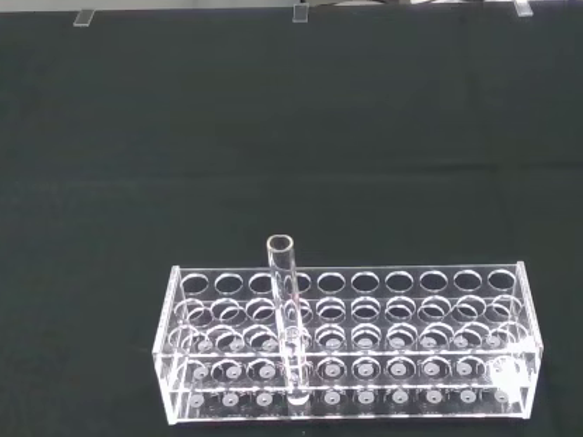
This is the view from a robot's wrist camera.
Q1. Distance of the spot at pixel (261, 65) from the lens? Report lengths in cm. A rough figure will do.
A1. Roughly 96 centimeters from the viewpoint.

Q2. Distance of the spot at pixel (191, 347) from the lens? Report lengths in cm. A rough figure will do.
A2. Roughly 61 centimeters from the viewpoint.

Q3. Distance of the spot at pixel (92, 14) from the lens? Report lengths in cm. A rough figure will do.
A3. Roughly 106 centimeters from the viewpoint.

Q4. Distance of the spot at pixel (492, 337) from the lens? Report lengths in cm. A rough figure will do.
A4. Roughly 61 centimeters from the viewpoint.

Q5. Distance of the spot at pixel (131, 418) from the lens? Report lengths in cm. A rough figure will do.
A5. Roughly 61 centimeters from the viewpoint.

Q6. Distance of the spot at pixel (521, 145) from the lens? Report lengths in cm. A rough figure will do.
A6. Roughly 82 centimeters from the viewpoint.

